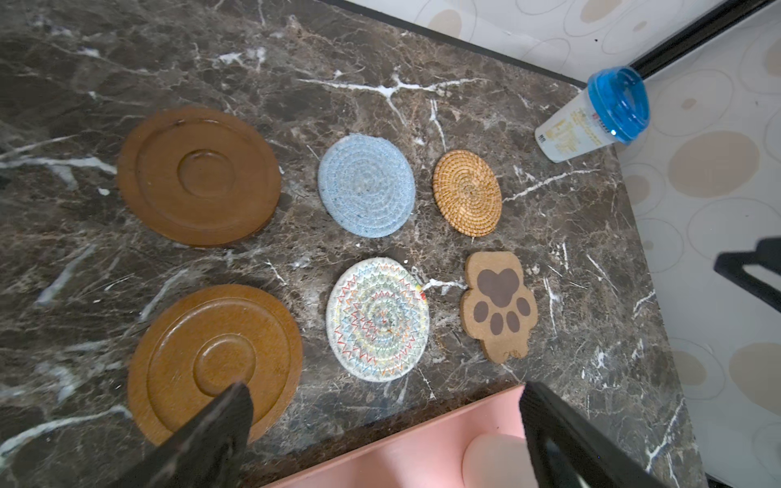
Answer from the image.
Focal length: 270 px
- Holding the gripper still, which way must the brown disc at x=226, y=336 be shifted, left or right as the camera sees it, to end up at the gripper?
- right
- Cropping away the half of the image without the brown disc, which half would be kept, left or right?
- left
